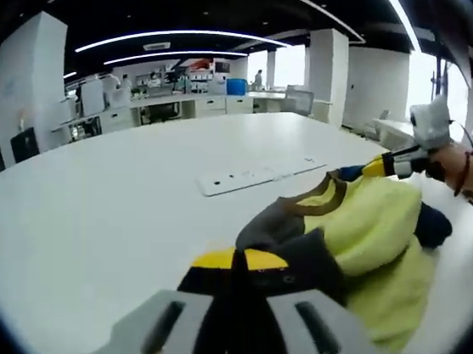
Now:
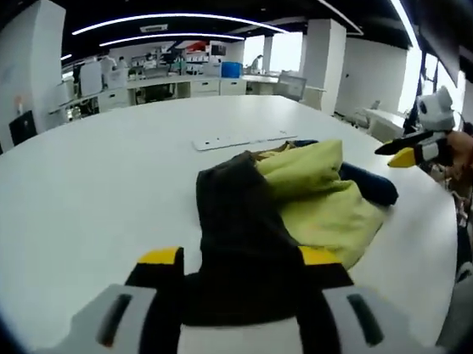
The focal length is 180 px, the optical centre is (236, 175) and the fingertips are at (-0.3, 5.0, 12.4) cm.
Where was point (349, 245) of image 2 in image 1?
[412, 322]
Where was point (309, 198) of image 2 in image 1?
[379, 273]
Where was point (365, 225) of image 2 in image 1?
[428, 289]
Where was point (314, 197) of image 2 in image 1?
[384, 270]
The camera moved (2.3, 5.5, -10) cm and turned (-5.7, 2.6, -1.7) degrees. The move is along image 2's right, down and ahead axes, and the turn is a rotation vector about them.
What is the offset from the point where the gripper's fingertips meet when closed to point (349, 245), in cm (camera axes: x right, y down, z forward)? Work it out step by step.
Match in image 1: (412, 322)
Lens distortion: too large to triangulate
Depth ≈ 18.5 cm
Right of the camera ≈ 14.5 cm
Down from the camera ≈ 9.0 cm
From the fingertips = (right, down, depth) − fingertips = (14.5, 9.0, 18.5) − (-0.3, 5.0, 12.4) = (14.8, 4.0, 6.1) cm
If I closed now, would that point be between the fingertips? no
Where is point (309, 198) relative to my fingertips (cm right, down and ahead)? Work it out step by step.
Match in image 1: (379, 273)
Lens distortion: too large to triangulate
Depth ≈ 24.0 cm
Right of the camera ≈ 10.4 cm
Down from the camera ≈ 3.2 cm
From the fingertips = (right, down, depth) − fingertips = (10.4, 3.2, 24.0) − (-0.3, 5.0, 12.4) = (10.7, -1.8, 11.6) cm
If I closed now, would that point be between the fingertips? no
